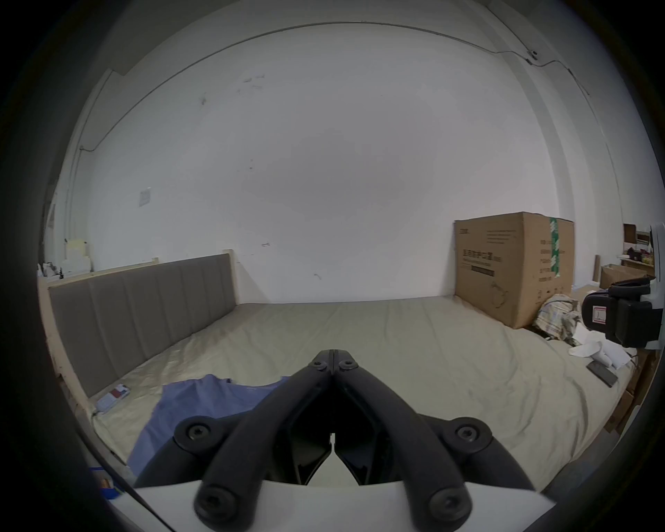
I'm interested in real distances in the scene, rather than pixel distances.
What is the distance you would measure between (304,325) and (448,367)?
2.070ft

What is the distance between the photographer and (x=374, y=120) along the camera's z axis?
104.9 centimetres

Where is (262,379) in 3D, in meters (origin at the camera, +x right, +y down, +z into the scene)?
(-0.203, 0.327, 0.485)

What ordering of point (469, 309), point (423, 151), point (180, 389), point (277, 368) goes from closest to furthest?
1. point (180, 389)
2. point (277, 368)
3. point (469, 309)
4. point (423, 151)

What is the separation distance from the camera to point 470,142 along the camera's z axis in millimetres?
990

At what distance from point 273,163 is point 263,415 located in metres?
1.38

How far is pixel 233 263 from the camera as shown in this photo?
1268 millimetres

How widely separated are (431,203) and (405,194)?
188 millimetres

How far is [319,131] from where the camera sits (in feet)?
3.59

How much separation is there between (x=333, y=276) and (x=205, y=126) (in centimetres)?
164.9

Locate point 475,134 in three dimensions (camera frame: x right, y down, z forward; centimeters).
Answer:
(104.4, -97.0, 97.1)

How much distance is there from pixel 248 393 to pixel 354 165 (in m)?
1.25

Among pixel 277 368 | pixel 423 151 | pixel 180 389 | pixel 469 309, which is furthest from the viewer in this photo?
pixel 423 151

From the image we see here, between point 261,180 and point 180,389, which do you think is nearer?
point 180,389

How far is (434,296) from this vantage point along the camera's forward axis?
1164 millimetres

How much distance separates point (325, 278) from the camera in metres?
1.23

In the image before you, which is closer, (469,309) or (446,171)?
(469,309)

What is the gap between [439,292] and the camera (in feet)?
3.88

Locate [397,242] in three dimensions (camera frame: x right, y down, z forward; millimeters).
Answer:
(398, -151, 1165)

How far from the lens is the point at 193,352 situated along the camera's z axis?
58.9 cm

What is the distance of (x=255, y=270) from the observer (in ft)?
4.14

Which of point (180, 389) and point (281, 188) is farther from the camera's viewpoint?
point (281, 188)

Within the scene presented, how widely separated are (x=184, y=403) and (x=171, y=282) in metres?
0.57
